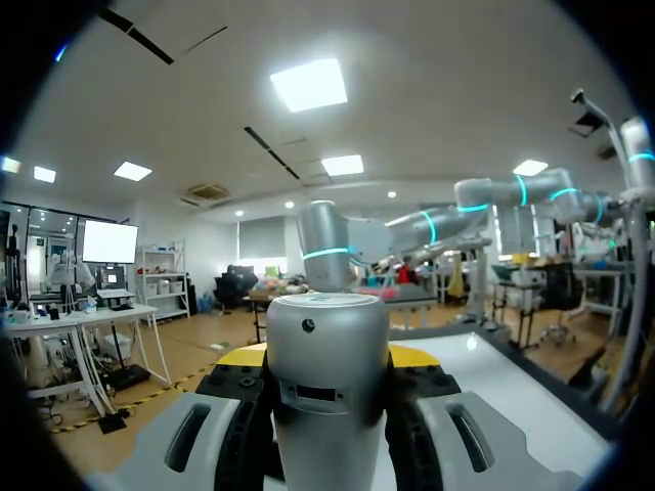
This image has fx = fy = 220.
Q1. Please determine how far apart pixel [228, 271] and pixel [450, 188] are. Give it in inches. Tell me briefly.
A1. The estimated distance from pixel [450, 188] to pixel [228, 271] is 221.4 inches.

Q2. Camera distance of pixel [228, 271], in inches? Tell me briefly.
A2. The depth of pixel [228, 271] is 200.0 inches.

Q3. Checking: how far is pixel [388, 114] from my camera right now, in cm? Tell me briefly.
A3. Relative to the camera, pixel [388, 114] sits at a depth of 201.5 centimeters.

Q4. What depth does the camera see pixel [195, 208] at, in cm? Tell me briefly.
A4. Relative to the camera, pixel [195, 208] sits at a depth of 442.9 centimeters.

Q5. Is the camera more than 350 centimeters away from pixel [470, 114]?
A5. no

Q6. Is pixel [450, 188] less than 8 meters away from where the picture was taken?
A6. yes

